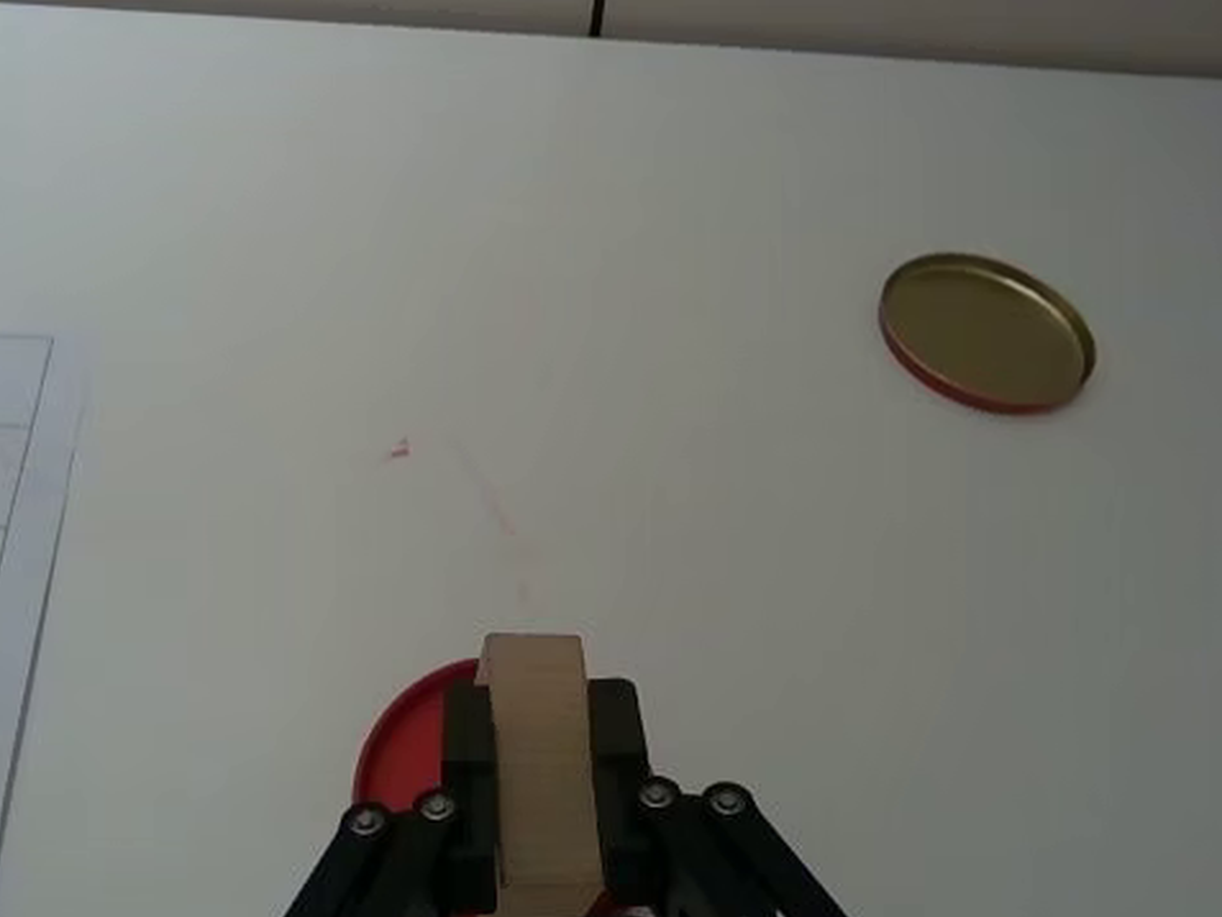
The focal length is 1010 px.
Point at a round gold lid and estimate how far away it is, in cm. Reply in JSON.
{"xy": [985, 331], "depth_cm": 32.9}
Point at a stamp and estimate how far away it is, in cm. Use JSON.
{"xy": [539, 792], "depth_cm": 16.0}
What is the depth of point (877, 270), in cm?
34.6
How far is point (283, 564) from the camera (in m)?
0.262
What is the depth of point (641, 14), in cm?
41.2
